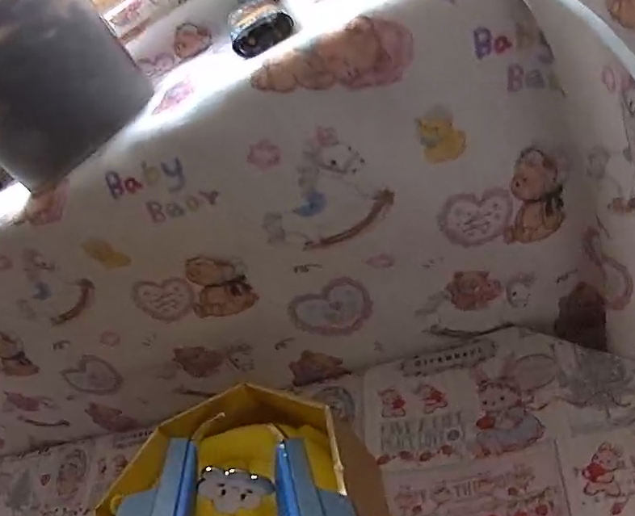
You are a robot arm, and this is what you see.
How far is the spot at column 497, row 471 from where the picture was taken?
0.164 metres

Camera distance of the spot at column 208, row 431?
0.200 metres

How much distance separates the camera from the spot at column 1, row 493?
0.271 metres

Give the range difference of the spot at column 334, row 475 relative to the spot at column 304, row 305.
-0.049 metres

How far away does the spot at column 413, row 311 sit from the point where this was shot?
0.209 metres

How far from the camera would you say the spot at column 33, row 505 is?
0.250 metres

